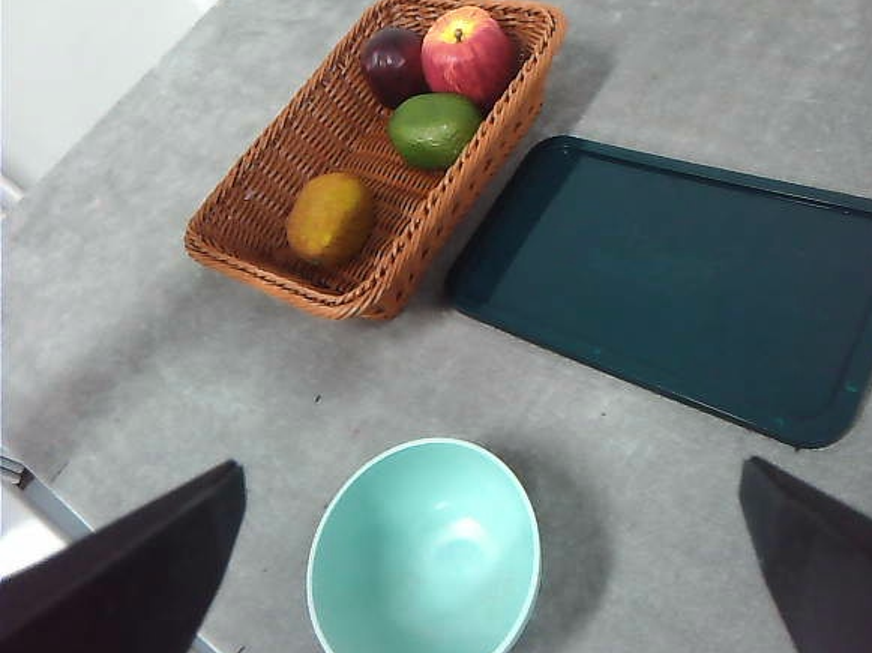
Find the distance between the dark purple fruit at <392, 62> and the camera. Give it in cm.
52.6 centimetres
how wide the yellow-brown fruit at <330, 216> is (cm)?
5.7 centimetres
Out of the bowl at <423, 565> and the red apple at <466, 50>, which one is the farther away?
the red apple
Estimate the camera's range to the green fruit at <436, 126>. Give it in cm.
48.4 centimetres
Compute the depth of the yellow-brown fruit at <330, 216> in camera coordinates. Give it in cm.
47.7 centimetres
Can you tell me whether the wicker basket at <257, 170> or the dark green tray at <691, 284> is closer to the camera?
the dark green tray
